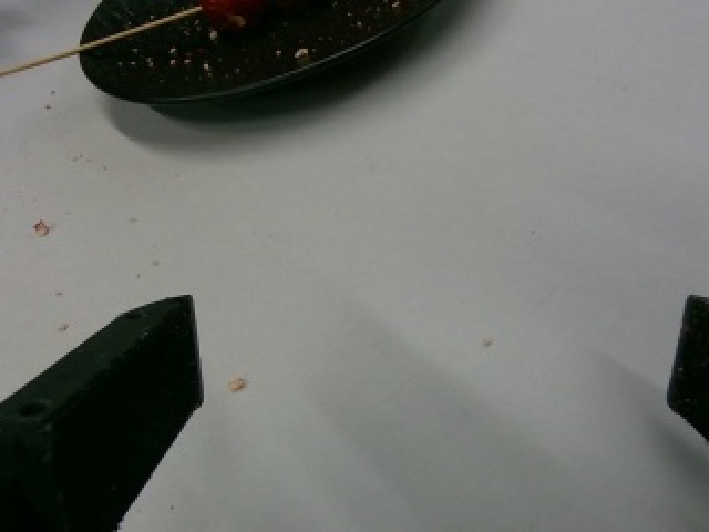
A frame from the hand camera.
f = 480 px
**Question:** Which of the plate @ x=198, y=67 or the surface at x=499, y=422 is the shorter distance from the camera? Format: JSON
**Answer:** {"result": "surface at x=499, y=422"}

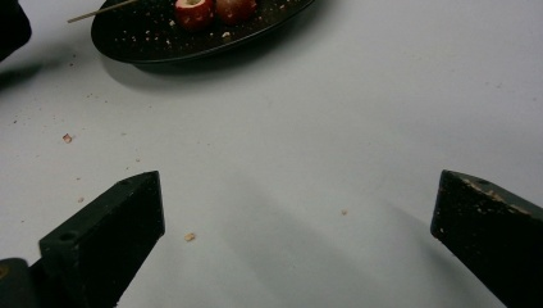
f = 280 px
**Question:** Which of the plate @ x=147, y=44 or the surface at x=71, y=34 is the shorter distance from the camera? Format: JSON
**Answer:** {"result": "plate @ x=147, y=44"}

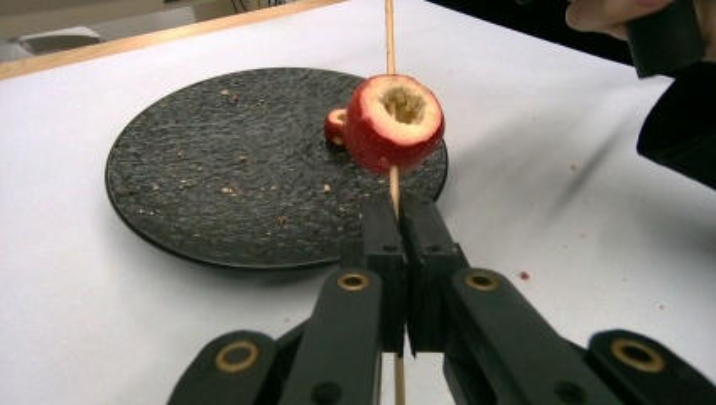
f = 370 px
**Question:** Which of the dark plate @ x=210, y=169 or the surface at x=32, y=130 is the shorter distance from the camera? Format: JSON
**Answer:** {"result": "dark plate @ x=210, y=169"}

